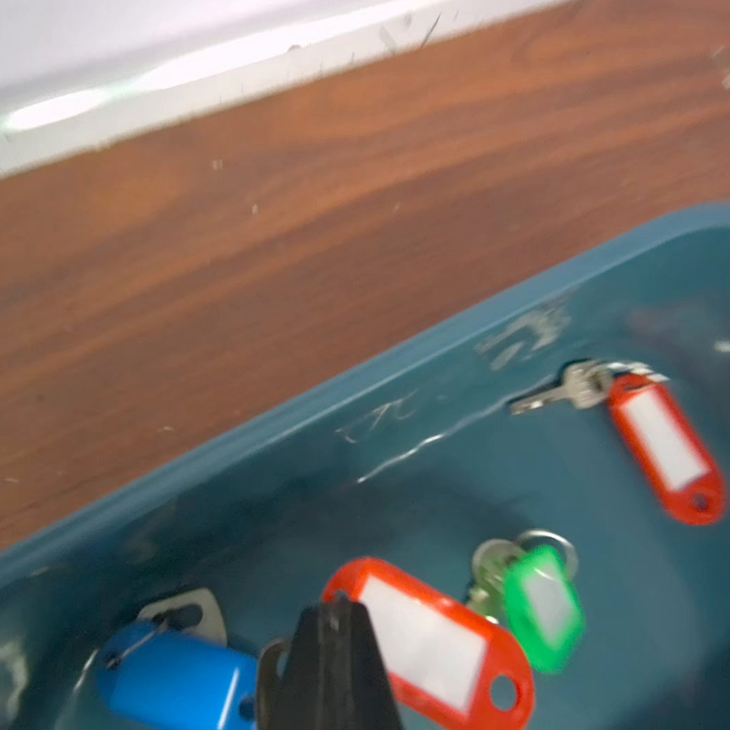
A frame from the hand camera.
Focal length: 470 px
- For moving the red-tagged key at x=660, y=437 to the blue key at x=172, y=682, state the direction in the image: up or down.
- down
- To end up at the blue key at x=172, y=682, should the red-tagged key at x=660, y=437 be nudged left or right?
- left
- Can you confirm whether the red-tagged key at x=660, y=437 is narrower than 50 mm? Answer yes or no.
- yes
